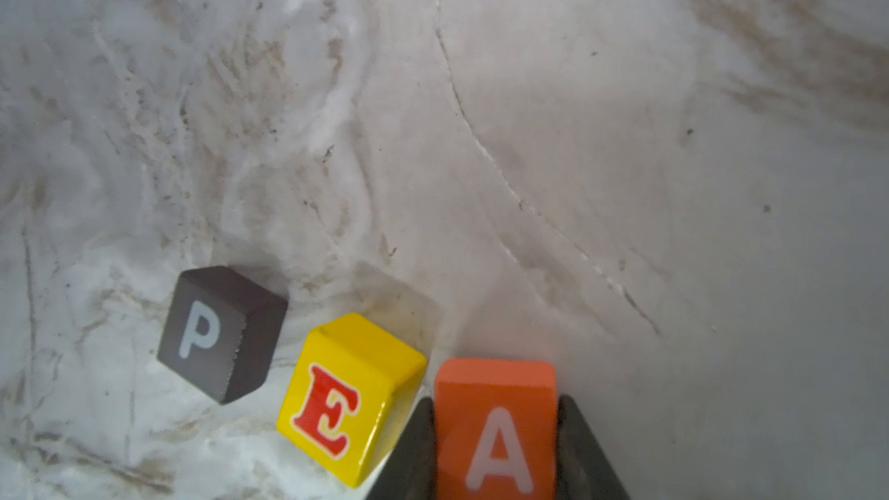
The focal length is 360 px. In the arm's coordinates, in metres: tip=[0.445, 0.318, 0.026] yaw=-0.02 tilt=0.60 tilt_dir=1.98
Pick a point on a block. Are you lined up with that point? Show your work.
Block: at (497, 444)
Where the gripper would land if lowered vertically: (498, 416)
Error right in the picture ≈ 0.002 m
Error up in the picture ≈ -0.001 m
Picture right, in the arm's axes = (cos(yaw), sin(yaw)) = (cos(-0.02), sin(-0.02)) = (1.000, -0.020)
Picture up, in the arm's axes = (-sin(yaw), cos(yaw)) = (0.020, 1.000)
Move = error right * picture right + error up * picture up = 0.002 * (1.000, -0.020) + (-0.001) * (0.020, 1.000) = (0.002, -0.001) m
Goal = tip + move = (0.445, 0.318) + (0.002, -0.001) = (0.447, 0.317) m
Length of the move = sqrt(0.002^2 + (-0.001)^2) = 0.002 m
Lined up (within 0.02 m)? 0.002 < 0.02, so yes
